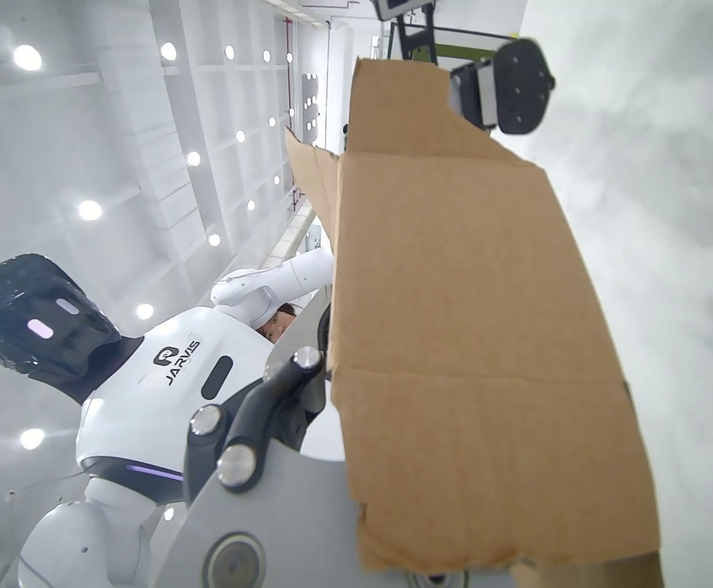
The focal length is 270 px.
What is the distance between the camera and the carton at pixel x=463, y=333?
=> about 0.07 m
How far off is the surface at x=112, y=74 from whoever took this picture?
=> about 3.22 m
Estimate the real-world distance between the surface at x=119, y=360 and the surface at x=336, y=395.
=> about 0.51 m
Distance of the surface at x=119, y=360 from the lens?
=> about 0.40 m
